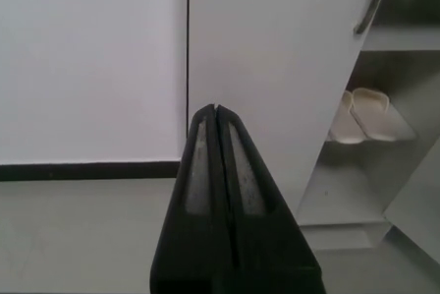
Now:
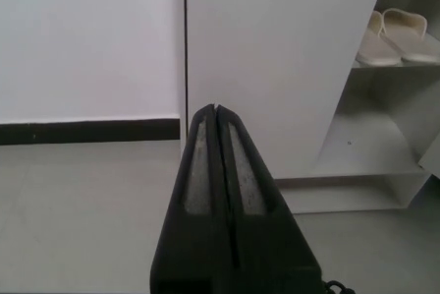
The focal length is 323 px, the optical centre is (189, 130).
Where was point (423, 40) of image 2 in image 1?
[386, 114]
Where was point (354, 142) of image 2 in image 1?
[330, 192]
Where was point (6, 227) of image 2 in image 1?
[29, 260]
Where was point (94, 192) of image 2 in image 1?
[105, 228]
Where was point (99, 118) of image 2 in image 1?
[109, 160]
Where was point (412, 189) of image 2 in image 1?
[378, 233]
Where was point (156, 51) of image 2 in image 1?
[161, 109]
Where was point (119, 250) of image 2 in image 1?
[127, 283]
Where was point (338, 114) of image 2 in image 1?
[318, 164]
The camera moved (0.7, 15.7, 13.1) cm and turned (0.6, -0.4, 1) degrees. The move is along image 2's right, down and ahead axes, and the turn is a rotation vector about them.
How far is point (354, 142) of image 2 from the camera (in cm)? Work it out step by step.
Match in image 1: (330, 192)
Lens distortion: small
Corrected for the turn = (330, 192) rotated by (-0.6, 0.4, -1) degrees = (334, 193)
Shift in y = 193 - 142 = 51 px
Pixels from centre = 193 - 130 = 63 px
Depth = (focal length · move down - pixels from centre · move ahead) / shift = (323 · 15.7 - 63 · 13.1) / 51 = (5071.1 - 825.3) / 51 = 4245.8 / 51 = 83.3 cm
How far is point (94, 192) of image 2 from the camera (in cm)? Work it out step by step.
Match in image 1: (105, 228)
Lens distortion: small
Corrected for the turn = (105, 228) rotated by (-0.6, 0.4, -1) degrees = (109, 233)
Shift in y = 233 - 192 = 41 px
Pixels from centre = 233 - 130 = 103 px
Depth = (focal length · move down - pixels from centre · move ahead) / shift = (323 · 15.7 - 103 · 13.1) / 41 = (5071.1 - 1349.3) / 41 = 3721.8 / 41 = 90.8 cm
